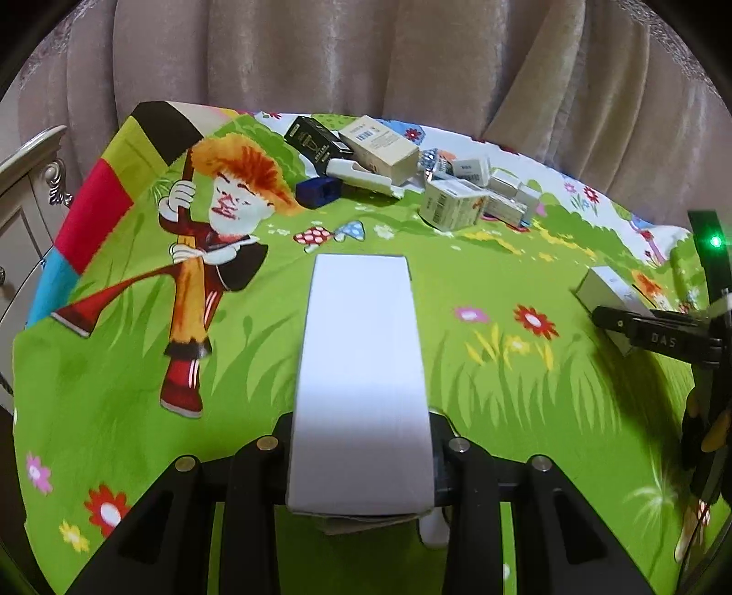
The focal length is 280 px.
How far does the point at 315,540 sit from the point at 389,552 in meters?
0.031

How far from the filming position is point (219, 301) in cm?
17.2

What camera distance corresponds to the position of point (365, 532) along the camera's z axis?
92mm

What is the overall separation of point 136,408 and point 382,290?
138mm

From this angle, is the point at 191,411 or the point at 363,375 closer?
the point at 363,375

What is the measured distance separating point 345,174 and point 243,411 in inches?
9.95

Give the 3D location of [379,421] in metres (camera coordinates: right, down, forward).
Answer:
(0.005, 0.028, 0.071)

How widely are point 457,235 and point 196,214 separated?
24.2 cm

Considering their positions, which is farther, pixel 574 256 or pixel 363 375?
pixel 574 256

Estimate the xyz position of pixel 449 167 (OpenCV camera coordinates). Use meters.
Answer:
(0.120, -0.203, 0.334)

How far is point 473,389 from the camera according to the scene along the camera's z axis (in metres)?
0.144

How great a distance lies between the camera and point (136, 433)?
10.1 cm

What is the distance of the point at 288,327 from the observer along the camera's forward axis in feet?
0.545

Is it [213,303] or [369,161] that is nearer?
[213,303]

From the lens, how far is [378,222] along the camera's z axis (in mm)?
255

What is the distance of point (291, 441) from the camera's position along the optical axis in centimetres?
6.8

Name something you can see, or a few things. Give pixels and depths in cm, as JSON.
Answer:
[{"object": "white flat case", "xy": [366, 179], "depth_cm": 26.9}, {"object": "blue block", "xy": [318, 190], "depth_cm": 26.8}, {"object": "plain white box", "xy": [362, 366], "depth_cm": 8.0}, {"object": "black box", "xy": [311, 137], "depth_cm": 29.2}, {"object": "tan box", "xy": [380, 147], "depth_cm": 29.2}, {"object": "green cartoon cloth", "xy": [503, 389], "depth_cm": 14.5}]

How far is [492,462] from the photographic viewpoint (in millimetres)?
64
